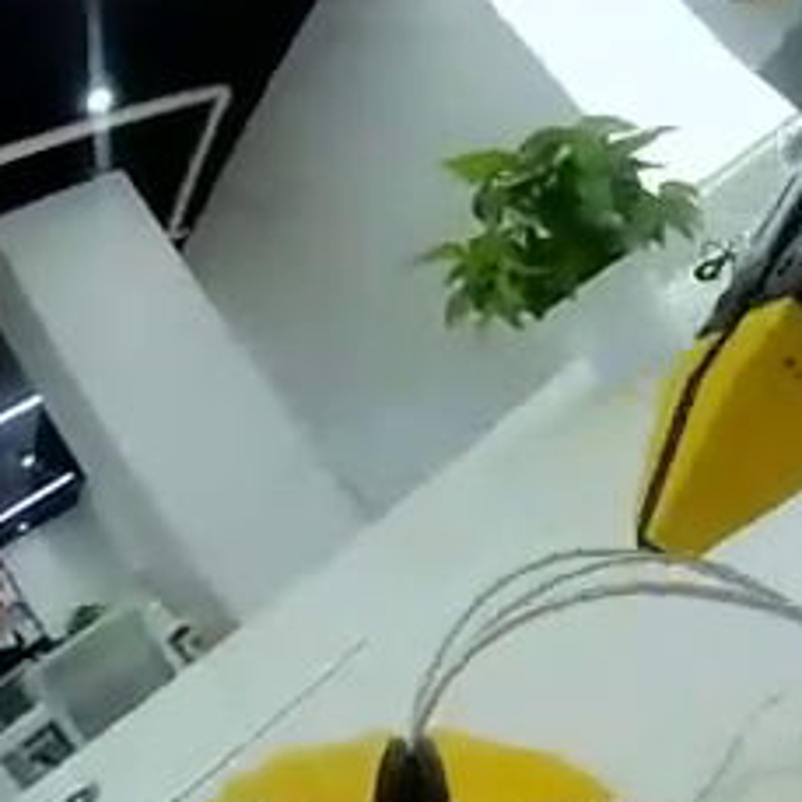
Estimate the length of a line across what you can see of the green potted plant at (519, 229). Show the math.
Physical size ≈ 33.7 cm
Edge pixels: (429, 262), (664, 179)
Size in the image = √((664 − 429)² + (262 − 179)²) = 249 px
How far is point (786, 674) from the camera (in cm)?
19.0
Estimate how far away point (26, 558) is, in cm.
518.5
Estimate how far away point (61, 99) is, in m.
2.727
